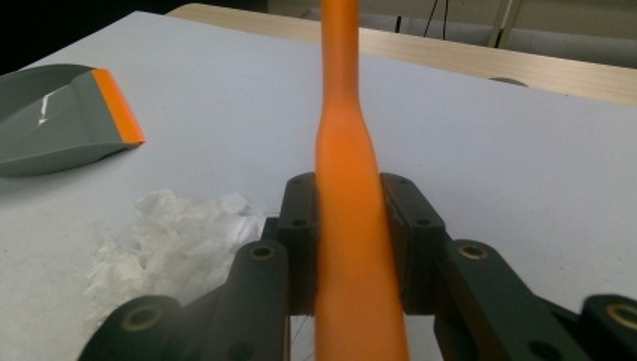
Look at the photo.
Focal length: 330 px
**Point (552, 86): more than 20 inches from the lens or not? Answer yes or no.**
no

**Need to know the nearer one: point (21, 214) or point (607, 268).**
point (607, 268)

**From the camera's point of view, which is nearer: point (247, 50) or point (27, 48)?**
point (247, 50)

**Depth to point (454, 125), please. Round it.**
approx. 10 inches

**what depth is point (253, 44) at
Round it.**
approx. 16 inches

